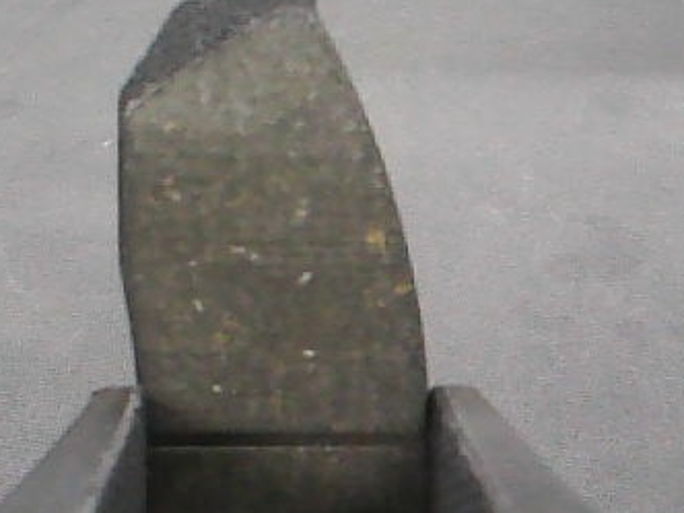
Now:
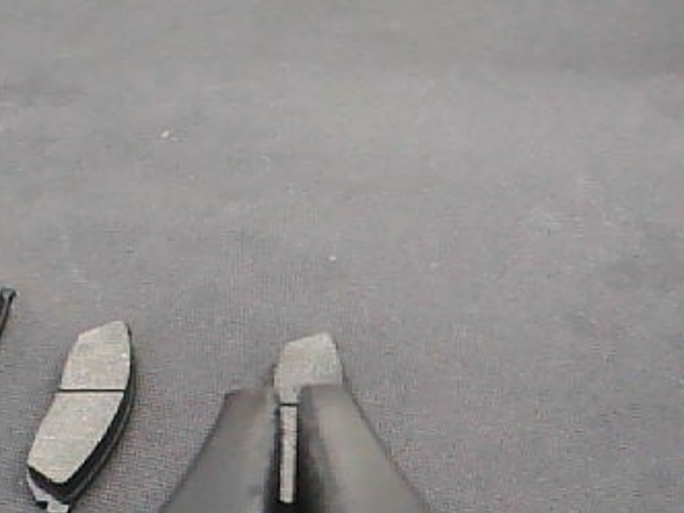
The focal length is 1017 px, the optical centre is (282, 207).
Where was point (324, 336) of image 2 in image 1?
hidden
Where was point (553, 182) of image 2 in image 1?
[498, 179]
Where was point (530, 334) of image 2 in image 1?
[478, 328]
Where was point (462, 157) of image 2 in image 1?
[407, 158]
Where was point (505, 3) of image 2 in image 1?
[448, 9]
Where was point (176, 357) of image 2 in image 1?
[117, 364]
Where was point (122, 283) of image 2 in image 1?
[61, 292]
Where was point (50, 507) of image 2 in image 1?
out of view
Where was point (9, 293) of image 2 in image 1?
out of view
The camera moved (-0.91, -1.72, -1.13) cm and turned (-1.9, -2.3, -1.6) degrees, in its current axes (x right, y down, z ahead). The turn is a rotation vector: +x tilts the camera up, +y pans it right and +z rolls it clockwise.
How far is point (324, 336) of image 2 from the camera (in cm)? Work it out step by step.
Match in image 1: hidden, so can't triangulate
Estimated depth ≈ 49.3 cm
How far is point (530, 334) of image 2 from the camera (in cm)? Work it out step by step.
Match in image 1: (478, 328)
Lens distortion: small
Without the rotation = (478, 328) rotated by (1.9, 2.3, 1.6) degrees = (517, 301)
Shift in y = 301 - 334 = -33 px
Pixels from centre = 301 - 207 = 94 px
Depth = (focal length * move down - pixels from centre * move ahead) / shift = (1017 * (-1.72) - 94 * (-1.13)) / (-33) = (-1749.24 - (-106.22)) / (-33) = -1643.02 / (-33) = 49.8 cm
